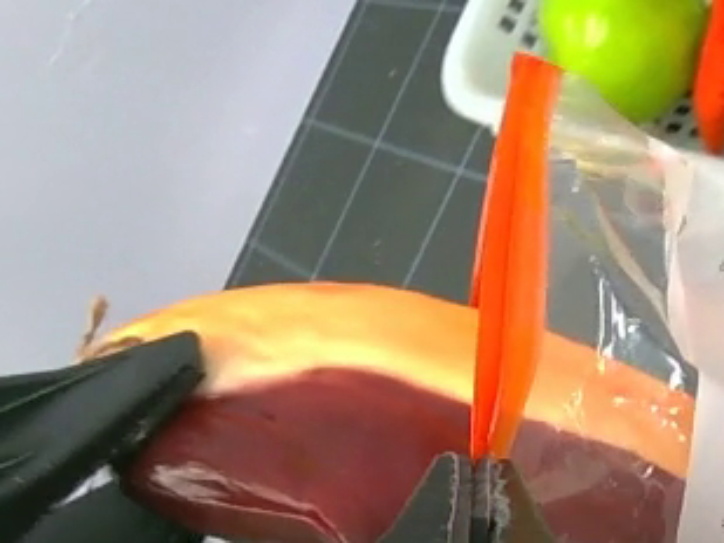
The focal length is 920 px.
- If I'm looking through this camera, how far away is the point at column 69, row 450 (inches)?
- 6.8 in
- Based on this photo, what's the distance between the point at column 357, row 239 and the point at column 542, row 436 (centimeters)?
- 50.5 cm
